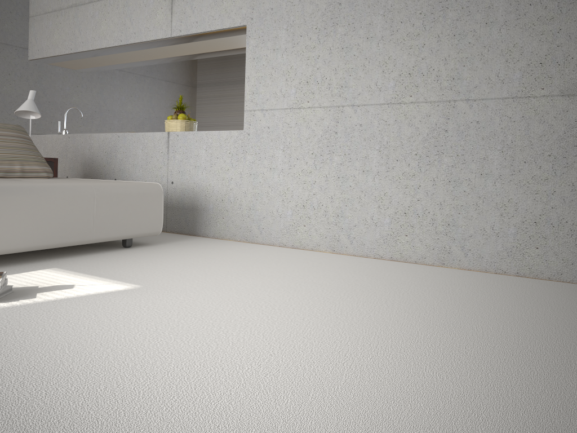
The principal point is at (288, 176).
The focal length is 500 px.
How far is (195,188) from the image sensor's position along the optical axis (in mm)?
4818

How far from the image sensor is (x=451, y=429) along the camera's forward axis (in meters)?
1.28

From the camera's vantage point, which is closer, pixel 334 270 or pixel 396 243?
pixel 334 270

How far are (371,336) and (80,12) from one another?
5.32 m

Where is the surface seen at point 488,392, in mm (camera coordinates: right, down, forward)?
(605, 654, 1509)

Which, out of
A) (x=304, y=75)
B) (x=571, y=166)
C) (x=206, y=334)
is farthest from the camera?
(x=304, y=75)

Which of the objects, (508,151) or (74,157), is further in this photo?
(74,157)

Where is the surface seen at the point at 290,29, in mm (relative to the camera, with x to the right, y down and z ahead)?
(17, -1262, 4262)

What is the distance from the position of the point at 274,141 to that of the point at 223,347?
2.68 meters

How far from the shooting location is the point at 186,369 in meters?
1.62

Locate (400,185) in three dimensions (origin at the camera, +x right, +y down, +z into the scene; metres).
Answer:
(0.84, 0.07, 3.74)

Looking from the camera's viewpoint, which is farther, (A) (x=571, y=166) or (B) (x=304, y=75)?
(B) (x=304, y=75)

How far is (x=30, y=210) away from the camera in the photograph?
3201 millimetres

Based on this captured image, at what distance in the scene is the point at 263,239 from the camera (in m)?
4.39

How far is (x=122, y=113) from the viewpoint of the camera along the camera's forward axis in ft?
28.5

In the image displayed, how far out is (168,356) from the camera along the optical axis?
1.72m

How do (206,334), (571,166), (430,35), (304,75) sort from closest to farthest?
(206,334)
(571,166)
(430,35)
(304,75)

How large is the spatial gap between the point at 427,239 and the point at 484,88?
3.72 feet

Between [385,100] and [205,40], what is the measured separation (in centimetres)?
220

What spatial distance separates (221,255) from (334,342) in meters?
1.97

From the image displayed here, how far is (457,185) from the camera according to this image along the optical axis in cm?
352

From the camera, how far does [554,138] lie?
320 cm

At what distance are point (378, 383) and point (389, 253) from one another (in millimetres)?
2280
